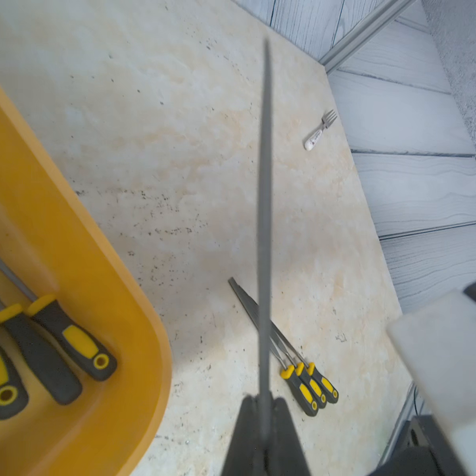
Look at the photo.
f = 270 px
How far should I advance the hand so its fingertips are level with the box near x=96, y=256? about 6.3 centimetres
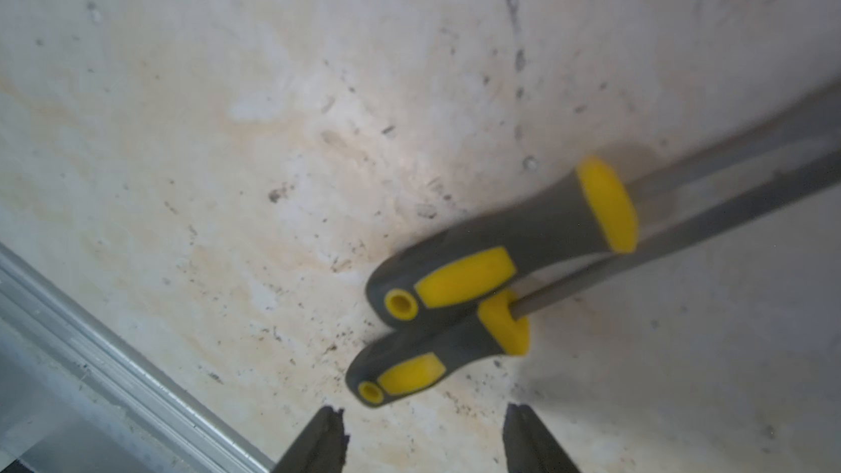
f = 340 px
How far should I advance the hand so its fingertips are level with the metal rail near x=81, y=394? about 9.3 centimetres
